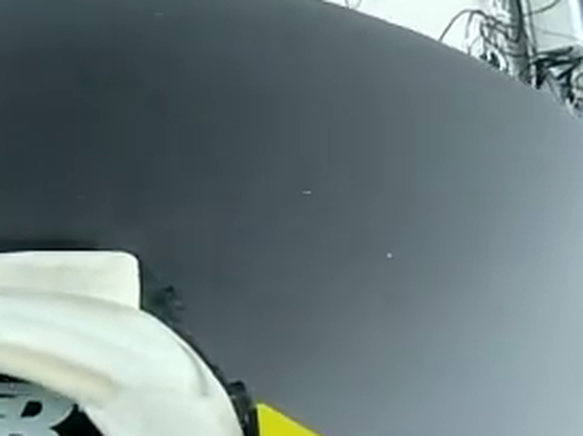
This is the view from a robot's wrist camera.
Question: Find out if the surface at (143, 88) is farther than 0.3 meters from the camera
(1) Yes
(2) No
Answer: 2

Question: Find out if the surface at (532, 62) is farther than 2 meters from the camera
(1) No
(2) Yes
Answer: 1

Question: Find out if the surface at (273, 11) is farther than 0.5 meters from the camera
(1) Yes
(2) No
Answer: 2

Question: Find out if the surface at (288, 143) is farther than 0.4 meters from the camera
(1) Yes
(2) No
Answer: 2

